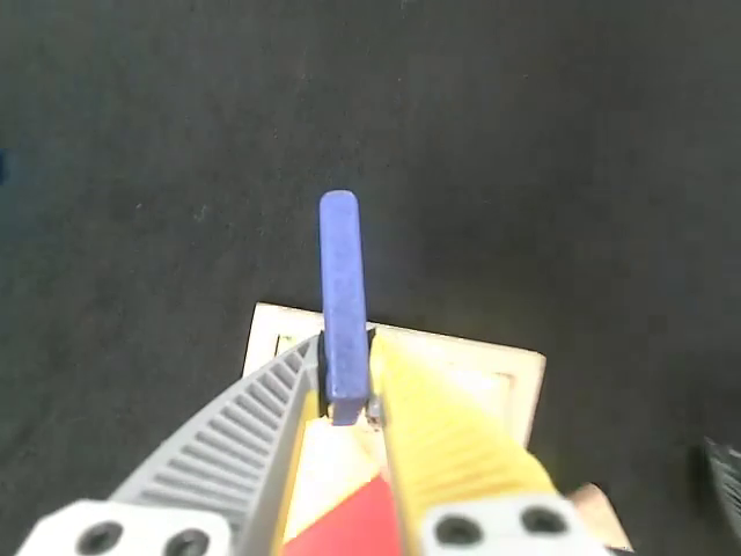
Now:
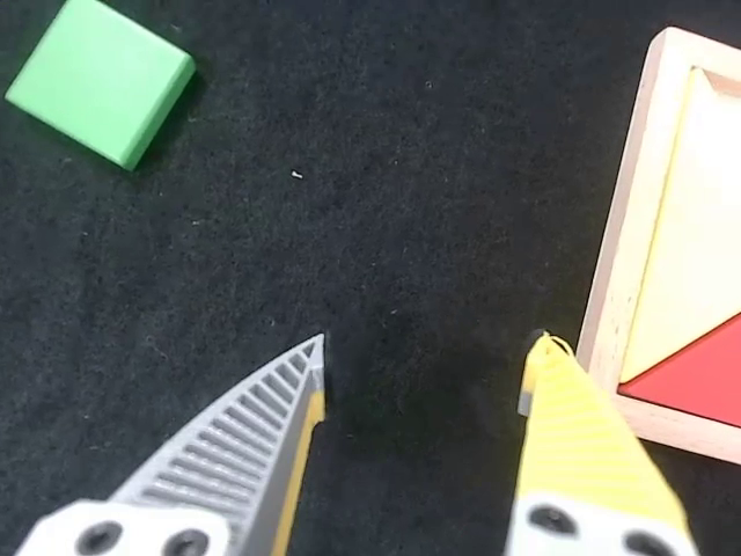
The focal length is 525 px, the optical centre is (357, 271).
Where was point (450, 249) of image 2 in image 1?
hidden
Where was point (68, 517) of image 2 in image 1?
on the gripper
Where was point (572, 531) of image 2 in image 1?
on the gripper
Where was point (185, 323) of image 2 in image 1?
out of view
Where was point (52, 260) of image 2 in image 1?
out of view
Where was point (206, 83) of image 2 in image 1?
out of view
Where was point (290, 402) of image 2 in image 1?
on the gripper
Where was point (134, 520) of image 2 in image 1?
on the gripper
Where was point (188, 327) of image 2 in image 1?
out of view
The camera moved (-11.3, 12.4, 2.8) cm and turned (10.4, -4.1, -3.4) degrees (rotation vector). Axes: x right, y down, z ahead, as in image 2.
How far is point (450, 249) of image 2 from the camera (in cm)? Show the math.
Same point in image 1: hidden, so can't triangulate
Estimated depth ≈ 15.6 cm
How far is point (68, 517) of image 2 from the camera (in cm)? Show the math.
Same point in image 1: it moves with the camera, so can't triangulate
Estimated depth ≈ 7.1 cm
